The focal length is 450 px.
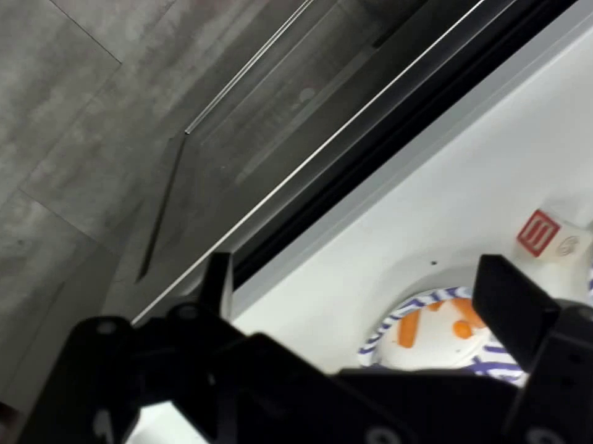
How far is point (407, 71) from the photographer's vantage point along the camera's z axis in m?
0.34

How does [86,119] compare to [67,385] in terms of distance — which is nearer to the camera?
[67,385]

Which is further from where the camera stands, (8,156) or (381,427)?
(8,156)

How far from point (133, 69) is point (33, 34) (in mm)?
226

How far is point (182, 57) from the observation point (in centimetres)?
106.1

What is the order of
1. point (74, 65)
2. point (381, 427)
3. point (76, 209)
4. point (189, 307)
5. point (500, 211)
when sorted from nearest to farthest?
point (381, 427), point (189, 307), point (500, 211), point (74, 65), point (76, 209)

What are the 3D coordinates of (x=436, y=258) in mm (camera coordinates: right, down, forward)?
(110, 29, 366)

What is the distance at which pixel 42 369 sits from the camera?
787 mm

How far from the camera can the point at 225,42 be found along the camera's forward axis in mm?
1059

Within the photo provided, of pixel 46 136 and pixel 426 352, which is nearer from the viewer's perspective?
pixel 426 352

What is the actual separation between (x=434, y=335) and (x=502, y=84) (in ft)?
0.69

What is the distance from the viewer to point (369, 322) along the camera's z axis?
1.293ft

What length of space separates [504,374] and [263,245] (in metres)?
0.24

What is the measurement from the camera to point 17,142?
1096 millimetres

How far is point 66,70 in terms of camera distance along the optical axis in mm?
1036

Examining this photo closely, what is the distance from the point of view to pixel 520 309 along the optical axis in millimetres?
137

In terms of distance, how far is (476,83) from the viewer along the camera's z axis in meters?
0.33

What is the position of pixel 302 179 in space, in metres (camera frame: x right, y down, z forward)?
(0.004, -0.034, 0.364)

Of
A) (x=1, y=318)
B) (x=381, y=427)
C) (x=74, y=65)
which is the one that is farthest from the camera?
(x=1, y=318)

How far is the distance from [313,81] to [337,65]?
6.7 centimetres

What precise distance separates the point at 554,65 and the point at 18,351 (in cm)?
125.1

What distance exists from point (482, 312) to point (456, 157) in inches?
7.46

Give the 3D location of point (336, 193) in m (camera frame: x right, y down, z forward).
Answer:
(0.031, -0.023, 0.362)
